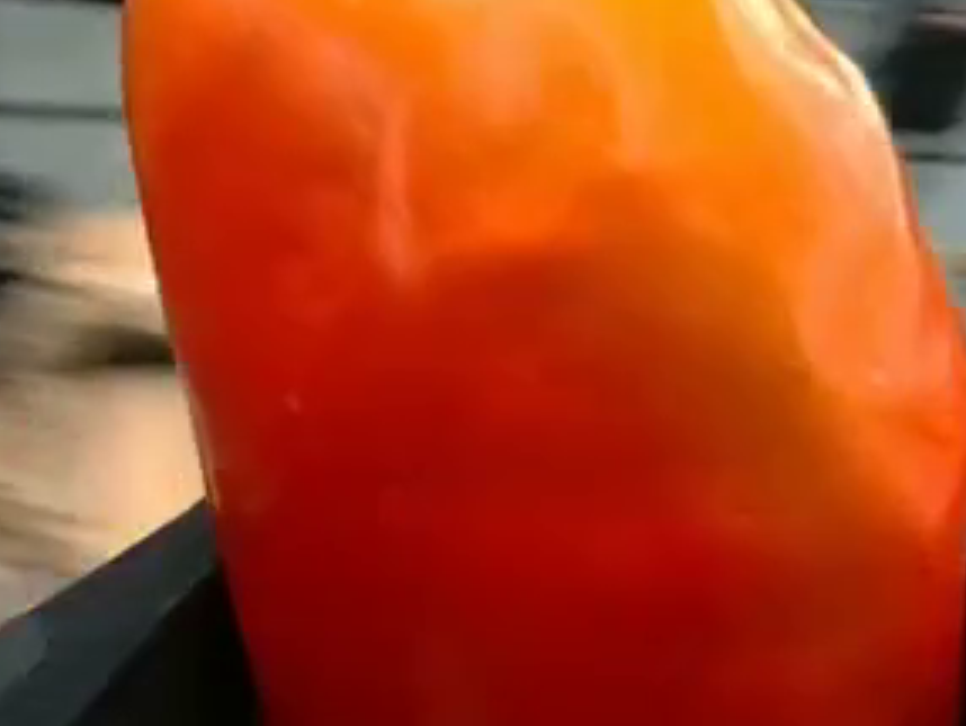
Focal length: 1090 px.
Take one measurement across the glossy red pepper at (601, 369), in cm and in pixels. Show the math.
Actual size ≈ 5.4 cm
Endpoints: (202, 449), (948, 300)
Size in the image = √((948 − 202)² + (449 − 300)²) = 761 px
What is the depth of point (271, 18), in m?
0.068
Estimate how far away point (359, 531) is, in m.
0.071
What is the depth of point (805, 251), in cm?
6.9
